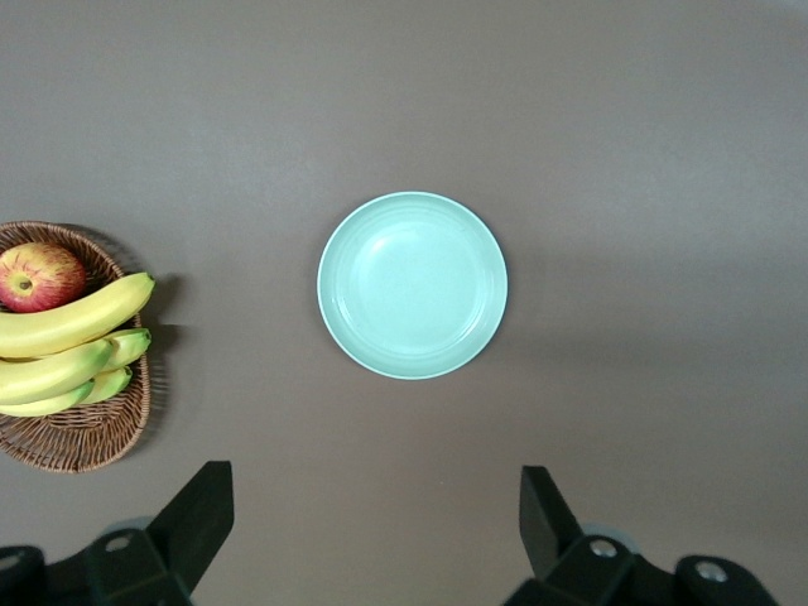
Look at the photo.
What is the depth gap between the gripper fingertips and the plate at <410, 277>, along the approach direction only (cm)? Number only.
=> 37.5
For the plate at <410, 277>, what's the left/right correction for the gripper (cm)? Number only. Use signs: + is left.
=> -1.3
Gripper vs the plate at <410, 277> in the camera picture: move up or move down to point straight at it?
=> up
